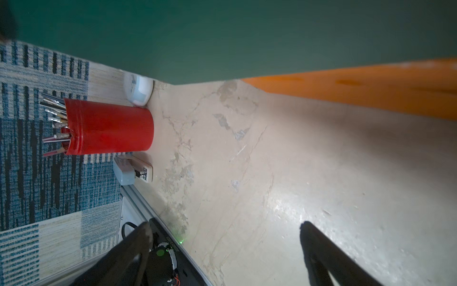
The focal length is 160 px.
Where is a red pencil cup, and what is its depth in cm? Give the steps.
Location: (108, 129)
Edges: (109, 104), (109, 152)
Apparent size = 152 − 104 = 48 px
Actual size ≈ 9.9 cm
Depth = focal length × actual size ÷ apparent size = 160 × 9.9 ÷ 48 = 33.0 cm
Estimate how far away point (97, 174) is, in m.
0.488
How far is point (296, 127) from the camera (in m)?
0.185
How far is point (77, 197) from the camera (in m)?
0.464
